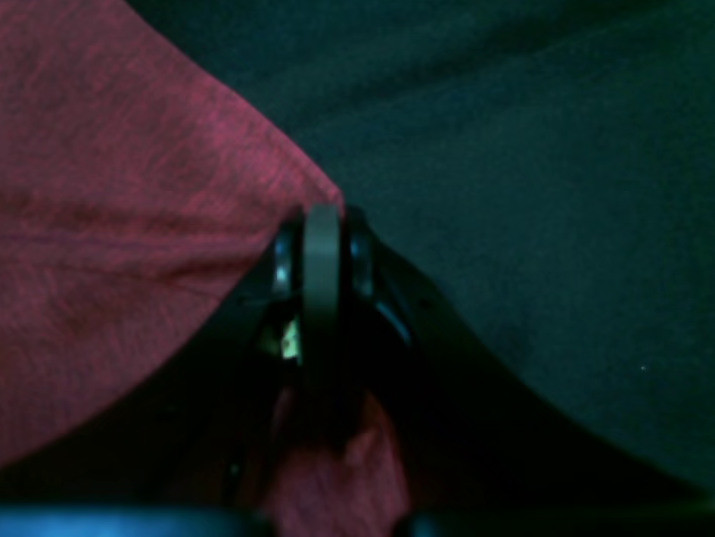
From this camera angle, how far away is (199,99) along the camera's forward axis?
0.390 ft

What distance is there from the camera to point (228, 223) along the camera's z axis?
0.374 ft

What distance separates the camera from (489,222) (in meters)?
0.13

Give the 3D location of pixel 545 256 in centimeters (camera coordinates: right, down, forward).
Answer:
(5.9, -0.4, 13.3)

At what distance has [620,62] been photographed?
13.5 centimetres

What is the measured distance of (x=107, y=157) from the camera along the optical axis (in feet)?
0.38

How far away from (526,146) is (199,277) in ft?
0.35

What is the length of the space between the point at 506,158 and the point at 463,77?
2.8 cm

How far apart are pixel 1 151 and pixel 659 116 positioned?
7.86 inches

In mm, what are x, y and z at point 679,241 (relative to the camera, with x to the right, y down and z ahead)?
(105, -9, 141)

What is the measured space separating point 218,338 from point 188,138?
0.07 meters

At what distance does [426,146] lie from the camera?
128 mm

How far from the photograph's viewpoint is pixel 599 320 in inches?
5.39

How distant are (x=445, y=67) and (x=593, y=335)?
9.6 cm

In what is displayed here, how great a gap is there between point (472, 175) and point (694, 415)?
0.11m

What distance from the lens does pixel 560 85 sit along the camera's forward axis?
132mm

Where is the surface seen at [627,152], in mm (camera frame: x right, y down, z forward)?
(85, -37, 136)

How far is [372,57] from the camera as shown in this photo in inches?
4.92
